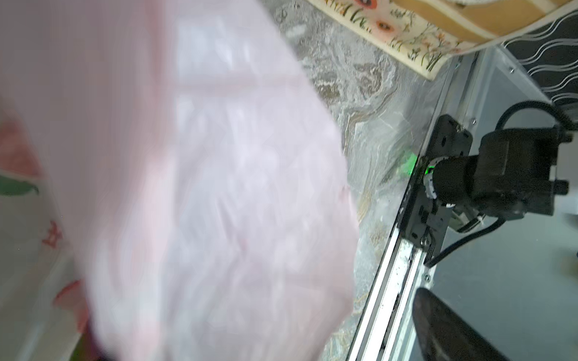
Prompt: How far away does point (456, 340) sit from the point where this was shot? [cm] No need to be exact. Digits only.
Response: 7

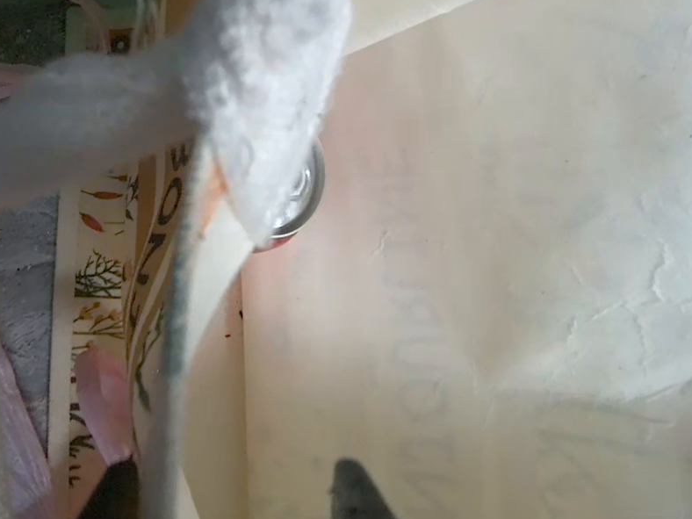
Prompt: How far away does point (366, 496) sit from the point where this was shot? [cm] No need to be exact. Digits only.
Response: 9

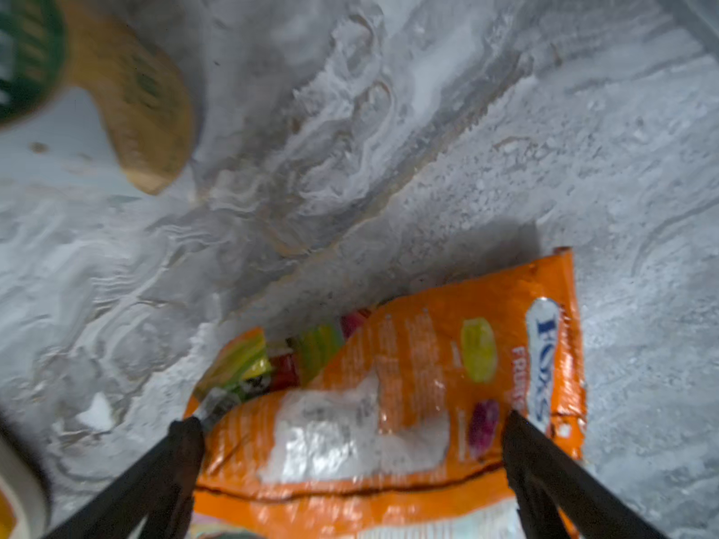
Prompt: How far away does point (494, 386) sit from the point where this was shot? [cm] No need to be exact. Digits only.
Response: 9

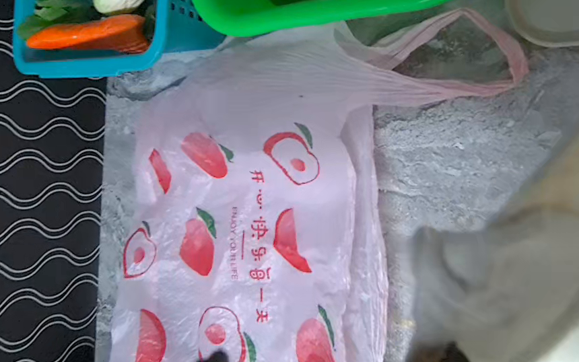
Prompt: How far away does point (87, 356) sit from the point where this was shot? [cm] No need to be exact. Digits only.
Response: 69

